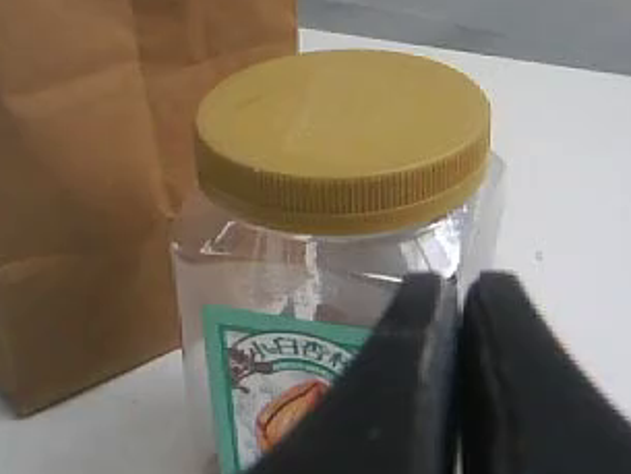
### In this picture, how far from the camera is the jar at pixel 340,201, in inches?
about 11.5 in

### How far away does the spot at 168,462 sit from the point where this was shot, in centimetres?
about 43.0 cm

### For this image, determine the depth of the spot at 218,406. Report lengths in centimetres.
about 35.0 cm

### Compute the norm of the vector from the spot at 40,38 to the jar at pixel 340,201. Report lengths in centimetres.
about 15.1 cm

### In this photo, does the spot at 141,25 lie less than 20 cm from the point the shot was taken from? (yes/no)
no

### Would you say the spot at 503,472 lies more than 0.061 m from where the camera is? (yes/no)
yes

